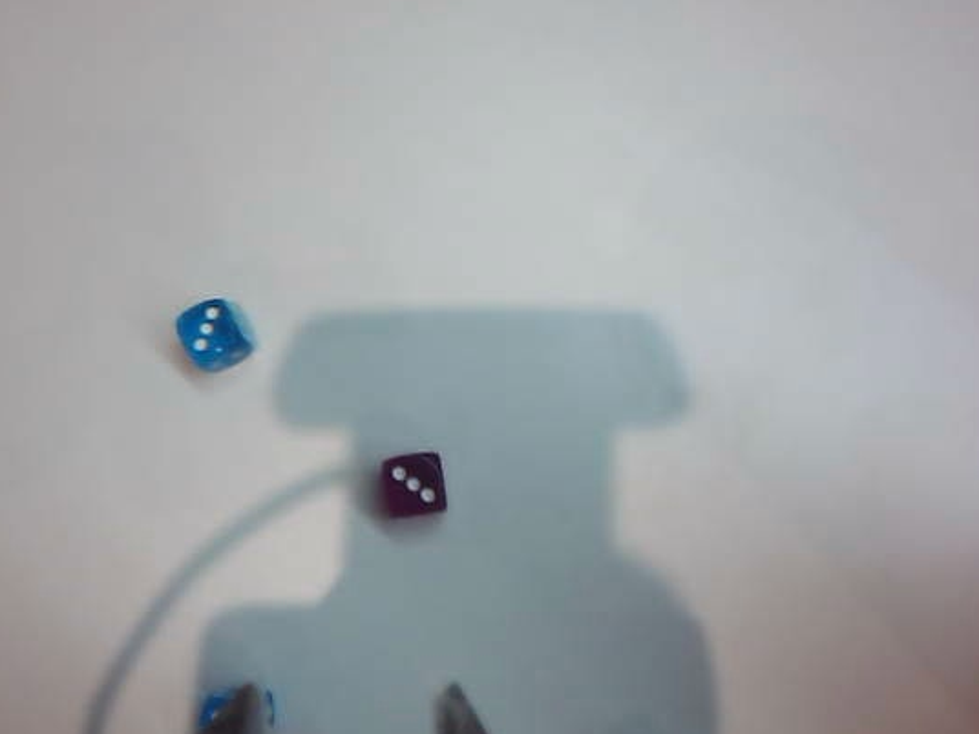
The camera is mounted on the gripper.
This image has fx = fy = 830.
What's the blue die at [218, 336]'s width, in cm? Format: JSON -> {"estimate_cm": 1.4}
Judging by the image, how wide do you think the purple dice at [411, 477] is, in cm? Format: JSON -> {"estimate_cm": 1.2}
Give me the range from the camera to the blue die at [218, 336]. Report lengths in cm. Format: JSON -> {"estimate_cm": 17.0}
